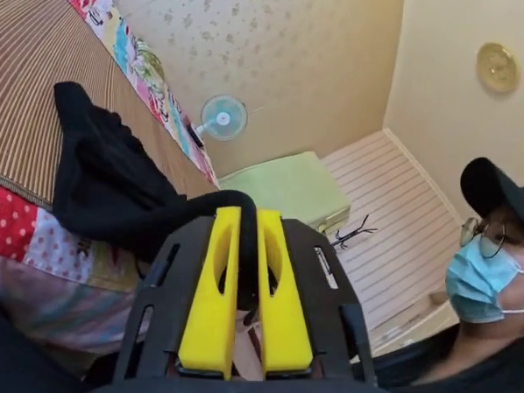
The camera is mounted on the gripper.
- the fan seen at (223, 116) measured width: 44 centimetres
